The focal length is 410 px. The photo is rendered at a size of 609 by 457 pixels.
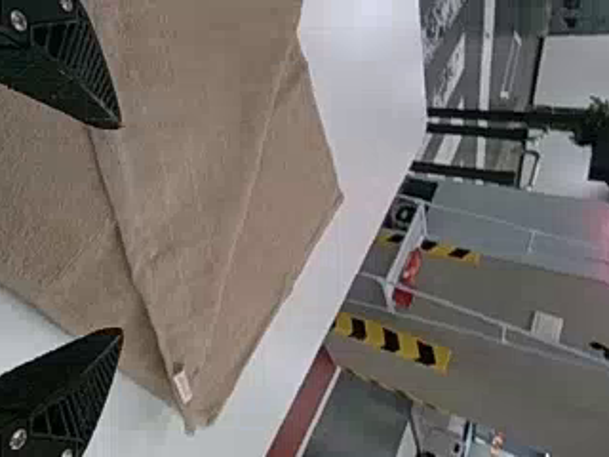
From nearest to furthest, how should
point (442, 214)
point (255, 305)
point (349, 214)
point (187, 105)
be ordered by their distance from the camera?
point (187, 105) < point (255, 305) < point (349, 214) < point (442, 214)

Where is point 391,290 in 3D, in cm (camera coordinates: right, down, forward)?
(42.7, 30.7, 207.7)

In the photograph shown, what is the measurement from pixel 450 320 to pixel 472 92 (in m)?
3.783

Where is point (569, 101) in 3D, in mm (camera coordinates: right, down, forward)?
(5093, -2437, 8133)

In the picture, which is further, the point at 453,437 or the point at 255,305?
the point at 453,437

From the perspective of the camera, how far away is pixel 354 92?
0.559 m

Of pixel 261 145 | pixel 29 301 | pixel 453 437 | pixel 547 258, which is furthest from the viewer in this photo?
pixel 453 437

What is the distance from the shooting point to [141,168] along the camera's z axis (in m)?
0.274

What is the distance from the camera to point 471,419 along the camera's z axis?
2.530 meters

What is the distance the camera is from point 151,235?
0.292 m

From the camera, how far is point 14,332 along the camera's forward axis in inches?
9.21

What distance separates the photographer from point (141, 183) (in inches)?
10.85

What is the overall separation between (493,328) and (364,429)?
2570 mm

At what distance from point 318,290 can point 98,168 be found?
376mm

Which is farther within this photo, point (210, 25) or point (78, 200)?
point (210, 25)

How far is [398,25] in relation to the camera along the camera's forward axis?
642 millimetres

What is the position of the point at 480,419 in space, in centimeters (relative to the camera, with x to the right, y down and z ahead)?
(102.4, 111.7, 245.3)

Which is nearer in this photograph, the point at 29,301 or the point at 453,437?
the point at 29,301

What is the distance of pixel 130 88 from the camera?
25.6 centimetres

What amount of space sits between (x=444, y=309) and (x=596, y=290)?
2.374ft

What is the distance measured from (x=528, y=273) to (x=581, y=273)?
0.245 meters

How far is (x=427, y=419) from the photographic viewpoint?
21.033 feet

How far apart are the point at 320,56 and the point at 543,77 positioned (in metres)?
9.621
